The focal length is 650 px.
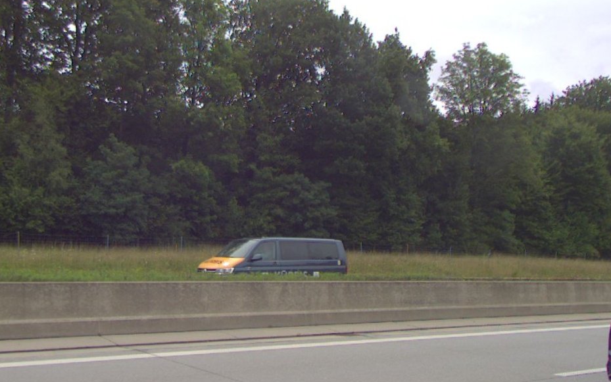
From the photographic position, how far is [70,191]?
45.6 metres

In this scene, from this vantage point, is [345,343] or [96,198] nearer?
[345,343]

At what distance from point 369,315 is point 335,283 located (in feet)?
4.05

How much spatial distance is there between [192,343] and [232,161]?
4613 centimetres

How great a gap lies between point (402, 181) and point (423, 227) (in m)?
9.24

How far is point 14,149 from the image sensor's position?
4867 cm

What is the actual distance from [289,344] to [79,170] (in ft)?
153

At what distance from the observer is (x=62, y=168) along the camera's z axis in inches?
1745

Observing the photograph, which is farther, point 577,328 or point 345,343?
point 345,343

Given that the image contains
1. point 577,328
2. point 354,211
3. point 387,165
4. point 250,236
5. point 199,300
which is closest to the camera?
point 577,328

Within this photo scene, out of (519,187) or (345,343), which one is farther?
(519,187)

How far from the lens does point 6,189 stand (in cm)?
4383

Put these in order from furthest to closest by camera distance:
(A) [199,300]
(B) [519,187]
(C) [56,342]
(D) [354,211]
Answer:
(B) [519,187] > (D) [354,211] > (A) [199,300] > (C) [56,342]

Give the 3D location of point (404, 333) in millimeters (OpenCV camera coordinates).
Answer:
(1888, 2668, 12906)

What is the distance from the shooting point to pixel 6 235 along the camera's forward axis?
150ft

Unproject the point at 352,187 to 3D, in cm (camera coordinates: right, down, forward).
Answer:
(439, -28, 6666)

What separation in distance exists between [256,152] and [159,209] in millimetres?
20110

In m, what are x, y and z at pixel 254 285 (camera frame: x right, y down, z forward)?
(-1.06, 1.88, 13.39)

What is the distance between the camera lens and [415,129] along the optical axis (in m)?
68.3

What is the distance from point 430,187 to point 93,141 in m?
38.8

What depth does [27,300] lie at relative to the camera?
33.5 ft

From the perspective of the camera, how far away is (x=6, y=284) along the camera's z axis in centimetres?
1004

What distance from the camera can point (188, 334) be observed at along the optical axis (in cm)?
1139
